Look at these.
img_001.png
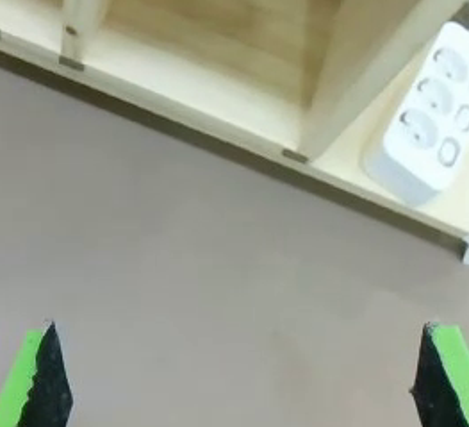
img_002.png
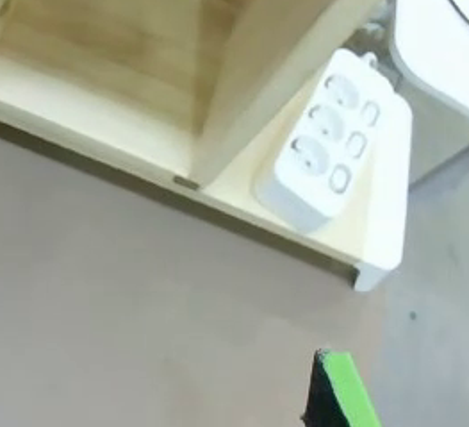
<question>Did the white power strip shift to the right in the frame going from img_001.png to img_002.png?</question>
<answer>no</answer>
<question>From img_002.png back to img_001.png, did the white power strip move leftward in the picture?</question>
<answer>no</answer>
